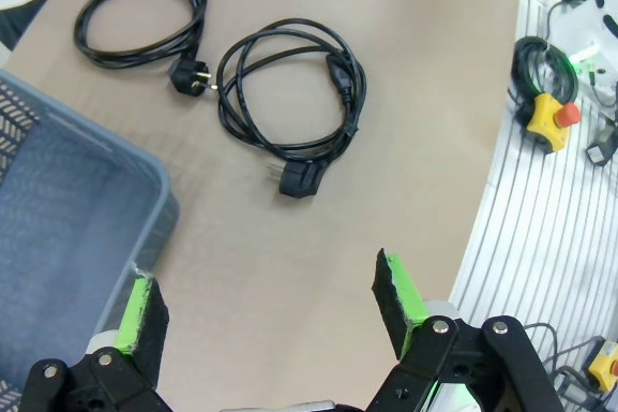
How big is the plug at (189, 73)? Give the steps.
Real size ≈ 3.5 cm
Edge pixels: (184, 94), (193, 60)
Size in pixels = √((193 - 184)² + (94 - 60)²) = 35 px
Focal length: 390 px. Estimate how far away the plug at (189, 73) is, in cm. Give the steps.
Depth = focal length × real size / size in pixels = 390 × 3.5 / 35 = 39.0 cm
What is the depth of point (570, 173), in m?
0.595
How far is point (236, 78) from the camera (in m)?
0.402
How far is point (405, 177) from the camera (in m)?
0.409
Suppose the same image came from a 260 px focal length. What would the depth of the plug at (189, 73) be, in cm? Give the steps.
Depth = focal length × real size / size in pixels = 260 × 3.5 / 35 = 26.0 cm
